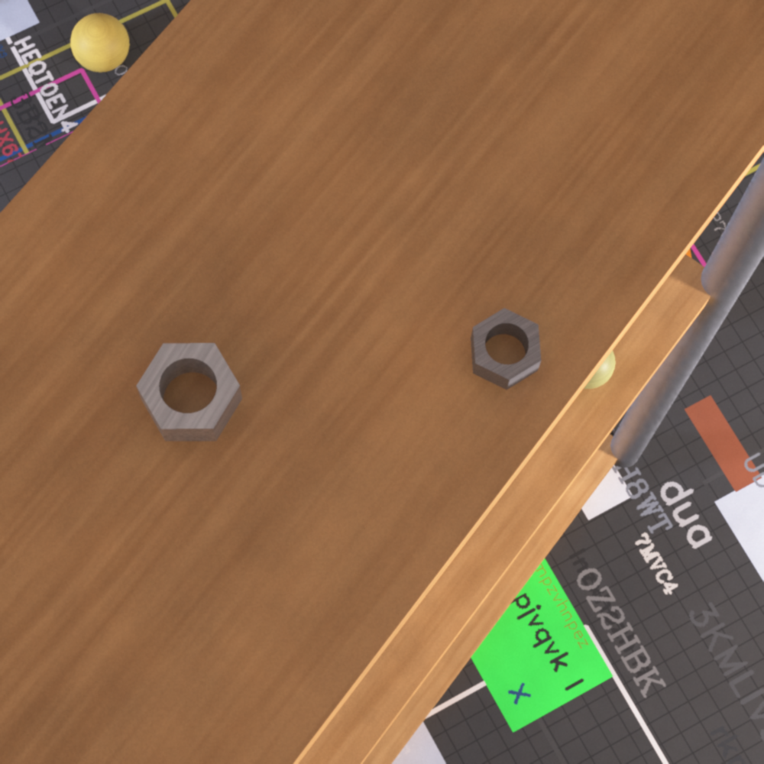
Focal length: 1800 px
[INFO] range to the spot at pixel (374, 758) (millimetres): 1101
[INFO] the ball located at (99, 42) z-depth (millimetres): 1215
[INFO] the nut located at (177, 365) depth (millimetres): 522
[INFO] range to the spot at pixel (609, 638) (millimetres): 1140
